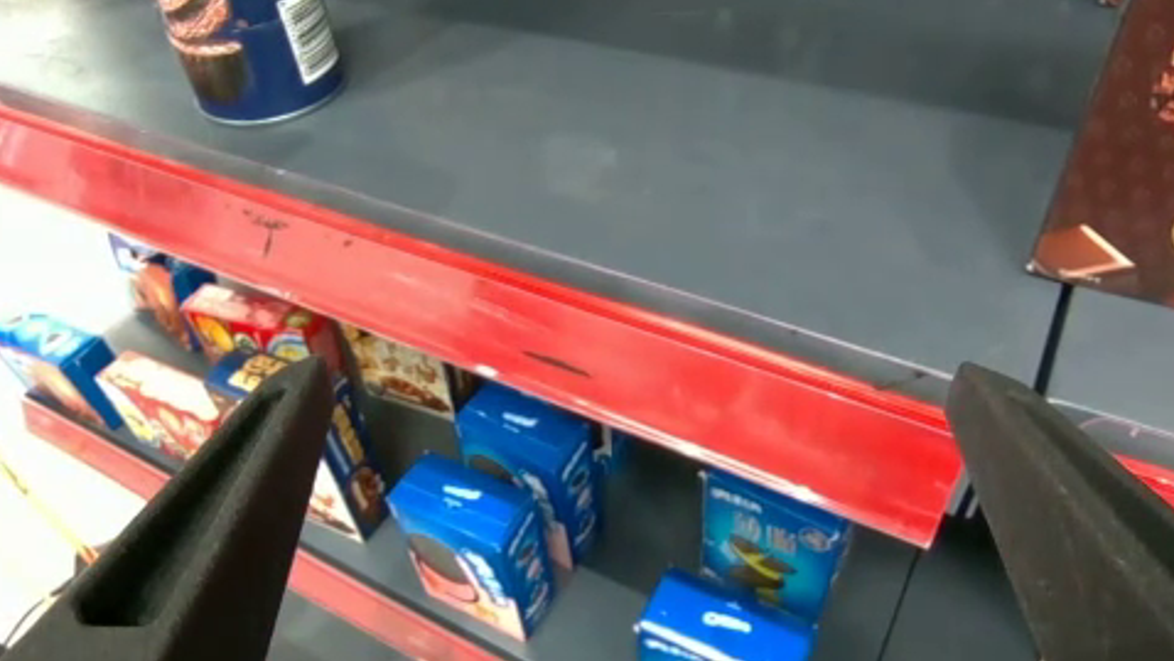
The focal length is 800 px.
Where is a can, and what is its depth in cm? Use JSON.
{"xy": [251, 38], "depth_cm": 32.2}
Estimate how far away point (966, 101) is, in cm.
31.9
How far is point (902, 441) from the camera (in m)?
0.23
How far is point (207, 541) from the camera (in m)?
0.09
